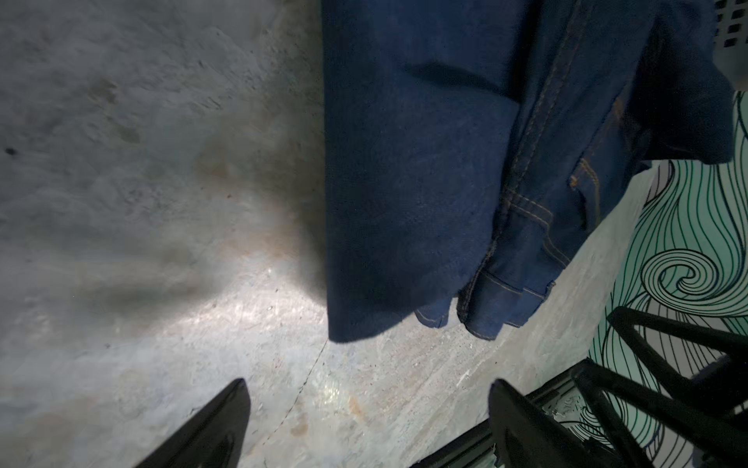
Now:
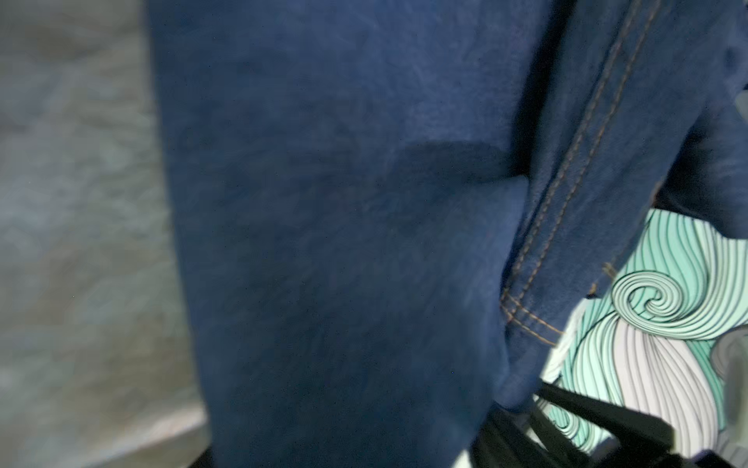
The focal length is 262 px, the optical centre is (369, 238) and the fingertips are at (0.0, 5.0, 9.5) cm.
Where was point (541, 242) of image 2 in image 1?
[530, 145]
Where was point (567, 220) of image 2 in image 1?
[548, 127]
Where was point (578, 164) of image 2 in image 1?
[554, 86]
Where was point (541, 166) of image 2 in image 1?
[528, 92]
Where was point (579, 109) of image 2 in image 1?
[554, 46]
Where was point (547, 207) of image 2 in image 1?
[534, 120]
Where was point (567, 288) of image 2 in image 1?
[550, 175]
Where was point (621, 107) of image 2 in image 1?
[583, 43]
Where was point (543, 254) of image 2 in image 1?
[532, 153]
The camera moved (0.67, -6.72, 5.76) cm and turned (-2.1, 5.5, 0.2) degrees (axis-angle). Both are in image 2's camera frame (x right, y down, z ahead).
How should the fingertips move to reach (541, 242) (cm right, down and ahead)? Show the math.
Same point in image 1: (530, 145)
Lens distortion: small, but non-square pixels can throw off triangulation
Depth ≈ 10.9 cm
Right of the camera = (x − centre x) × depth / focal length = (541 − 369) × 10.9 / 262 = 7.2 cm
Down from the camera = (y − centre y) × depth / focal length = (242 − 238) × 10.9 / 262 = 0.2 cm
Offset = (right, down, depth) − fingertips = (7.2, 0.2, 10.9) − (0.0, 5.0, 9.5) = (7.2, -4.8, 1.4) cm
Between the fingers? no
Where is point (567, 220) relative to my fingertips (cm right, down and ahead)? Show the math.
Same point in image 1: (548, 127)
Lens distortion: small, but non-square pixels can throw off triangulation
Depth ≈ 10.6 cm
Right of the camera = (x − centre x) × depth / focal length = (567 − 369) × 10.6 / 262 = 8.0 cm
Down from the camera = (y − centre y) × depth / focal length = (220 − 238) × 10.6 / 262 = -0.7 cm
Offset = (right, down, depth) − fingertips = (8.0, -0.7, 10.6) − (0.0, 5.0, 9.5) = (8.0, -5.7, 1.1) cm
Between the fingers? no
